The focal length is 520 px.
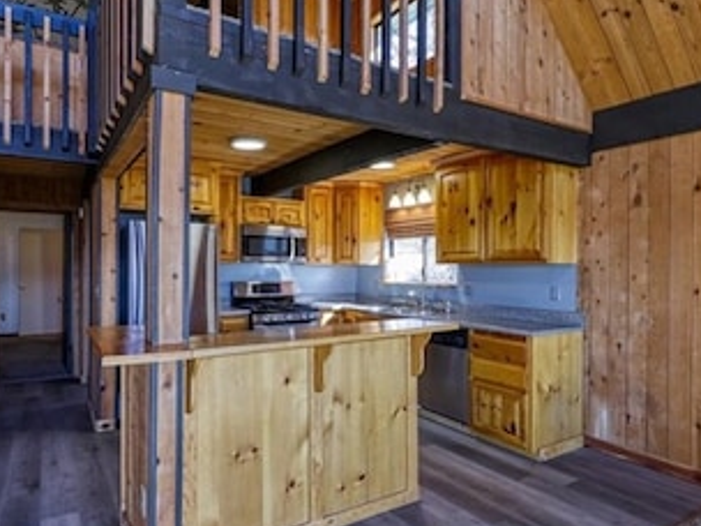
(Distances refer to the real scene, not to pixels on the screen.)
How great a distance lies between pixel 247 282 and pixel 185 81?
3495 millimetres

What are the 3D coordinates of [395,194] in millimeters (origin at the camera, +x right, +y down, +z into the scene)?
(475, -737, 5818)

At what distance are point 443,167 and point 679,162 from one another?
6.00 ft

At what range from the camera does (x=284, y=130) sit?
11.8ft

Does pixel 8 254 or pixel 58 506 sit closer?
pixel 58 506

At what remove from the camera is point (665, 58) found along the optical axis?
11.0 ft

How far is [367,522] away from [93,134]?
10.8 ft

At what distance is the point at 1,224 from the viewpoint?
8.85m

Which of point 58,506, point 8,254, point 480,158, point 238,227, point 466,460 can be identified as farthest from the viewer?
point 8,254

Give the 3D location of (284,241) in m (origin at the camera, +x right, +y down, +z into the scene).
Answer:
(-0.70, -0.21, 5.44)

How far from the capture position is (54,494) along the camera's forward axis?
297cm

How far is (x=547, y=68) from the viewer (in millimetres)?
3650

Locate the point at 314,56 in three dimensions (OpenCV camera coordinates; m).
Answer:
(-0.18, -1.00, 2.58)

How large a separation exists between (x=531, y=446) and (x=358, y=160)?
2.35 m

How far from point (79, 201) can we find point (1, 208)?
0.93 metres

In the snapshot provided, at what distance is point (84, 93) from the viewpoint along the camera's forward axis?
13.2 ft

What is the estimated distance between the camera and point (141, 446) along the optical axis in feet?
7.43

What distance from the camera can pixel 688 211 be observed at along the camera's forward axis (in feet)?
11.1

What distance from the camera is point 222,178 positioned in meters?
5.20

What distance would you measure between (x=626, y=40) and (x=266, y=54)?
7.93 feet

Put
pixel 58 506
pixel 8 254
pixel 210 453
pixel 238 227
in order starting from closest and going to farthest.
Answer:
pixel 210 453 → pixel 58 506 → pixel 238 227 → pixel 8 254

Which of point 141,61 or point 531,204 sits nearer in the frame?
point 141,61

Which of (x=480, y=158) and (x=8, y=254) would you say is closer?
(x=480, y=158)
